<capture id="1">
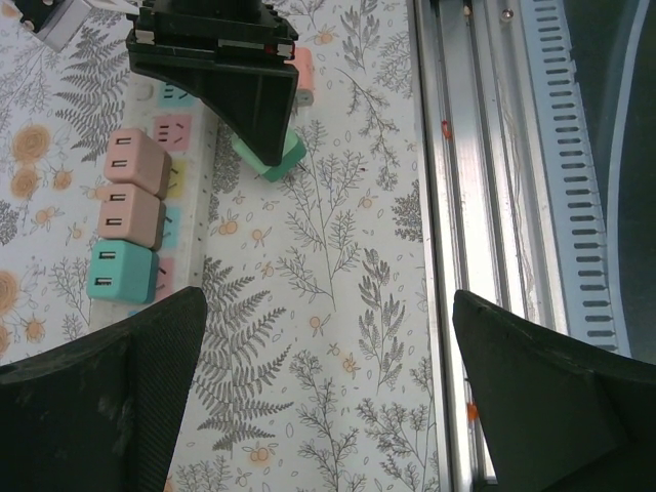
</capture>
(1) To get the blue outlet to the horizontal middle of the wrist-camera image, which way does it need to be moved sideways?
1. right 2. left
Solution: 1.
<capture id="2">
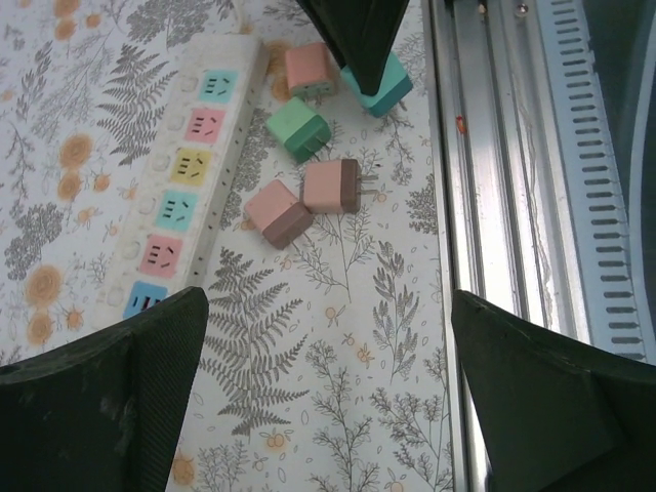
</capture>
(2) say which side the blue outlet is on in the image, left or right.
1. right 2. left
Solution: 2.
